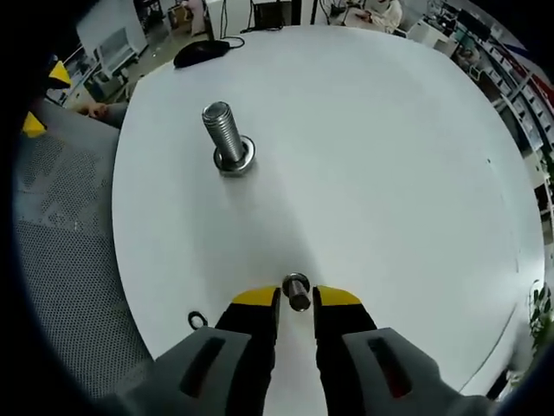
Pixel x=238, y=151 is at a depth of 13.1 cm.
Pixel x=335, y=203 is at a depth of 14.9 cm.
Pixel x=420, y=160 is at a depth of 16.6 cm.
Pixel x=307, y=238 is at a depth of 14.0 cm.
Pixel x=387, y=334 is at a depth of 4.9 cm.
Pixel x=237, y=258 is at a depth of 13.4 cm.
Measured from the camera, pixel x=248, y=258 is 13.4 cm away.
